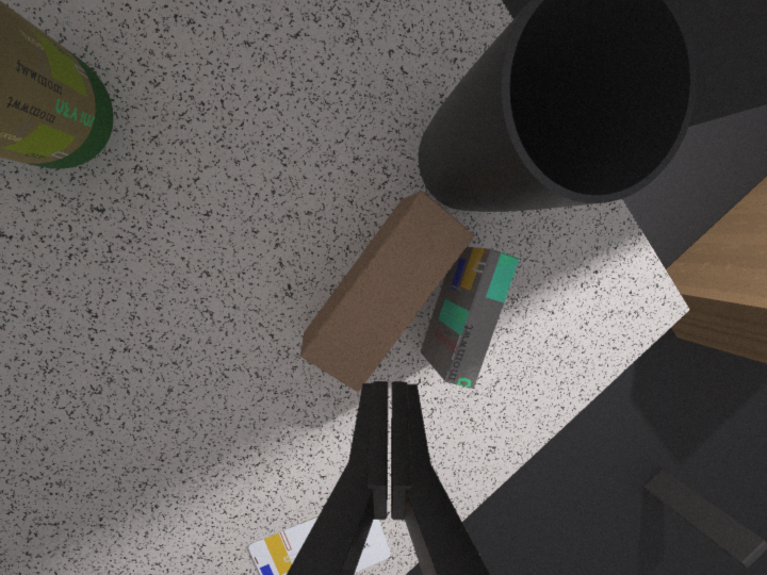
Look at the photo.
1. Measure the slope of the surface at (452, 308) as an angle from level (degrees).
90
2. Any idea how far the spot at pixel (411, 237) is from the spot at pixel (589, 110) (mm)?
99
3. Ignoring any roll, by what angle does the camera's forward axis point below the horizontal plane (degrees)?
76
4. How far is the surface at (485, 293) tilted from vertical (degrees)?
90
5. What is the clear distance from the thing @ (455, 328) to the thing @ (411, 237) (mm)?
9
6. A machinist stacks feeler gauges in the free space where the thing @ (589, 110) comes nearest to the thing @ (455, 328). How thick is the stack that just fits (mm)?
19
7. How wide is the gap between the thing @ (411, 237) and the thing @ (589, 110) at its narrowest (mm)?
10
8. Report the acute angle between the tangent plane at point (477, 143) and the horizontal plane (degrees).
90
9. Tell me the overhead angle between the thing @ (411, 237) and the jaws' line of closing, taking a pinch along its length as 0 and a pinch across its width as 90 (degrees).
53
